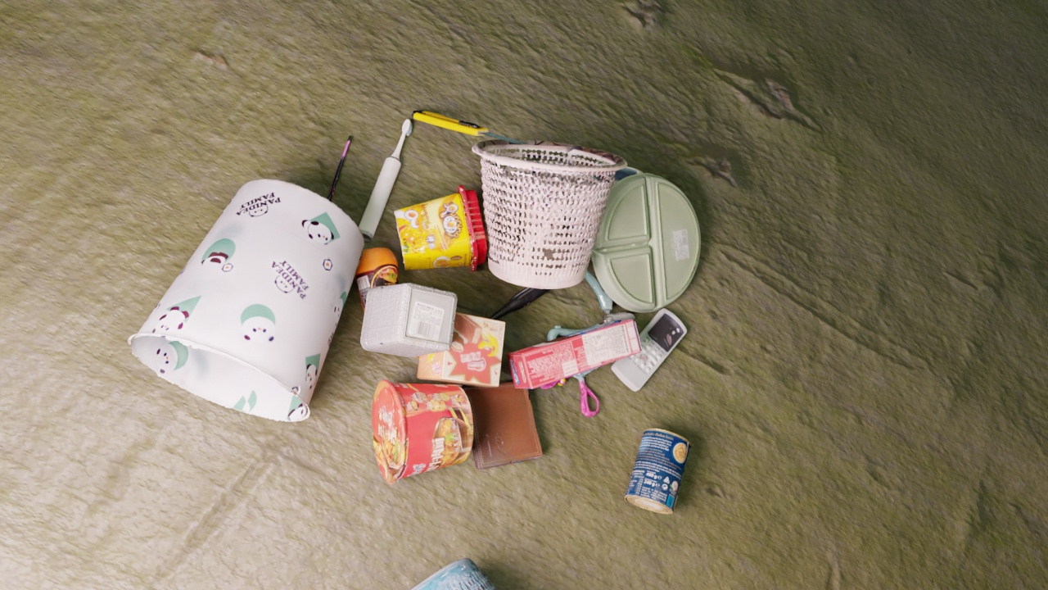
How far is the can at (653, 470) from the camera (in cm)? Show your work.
Opposite edges: (669, 430), (645, 509)
Physical span ≈ 12.5 cm
Span in the image = sqrt((669 - 645)^2 + (509 - 430)^2) = 83 px
Focal length ≈ 750 px
Depth = focal length * physical span / span in the image = 750 * 12.5 / 83 = 113.0 cm
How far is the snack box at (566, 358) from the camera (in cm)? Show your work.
Opposite edges: (511, 374), (638, 337)
Physical span ≈ 20.0 cm
Span in the image = sqrt((638 - 511)^2 + (374 - 337)^2) = 132 px
Depth = focal length * physical span / span in the image = 750 * 20.0 / 132 = 113.6 cm
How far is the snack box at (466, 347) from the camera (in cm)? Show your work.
Opposite edges: (418, 357), (502, 357)
Physical span ≈ 11.9 cm
Span in the image = 502 - 418 = 84 px
Depth = focal length * physical span / span in the image = 750 * 11.9 / 84 = 106.2 cm
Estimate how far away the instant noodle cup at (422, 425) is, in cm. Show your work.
Opposite edges: (389, 381), (389, 483)
Physical span ≈ 14.0 cm
Span in the image = 483 - 381 = 102 px
Depth = focal length * physical span / span in the image = 750 * 14.0 / 102 = 102.9 cm
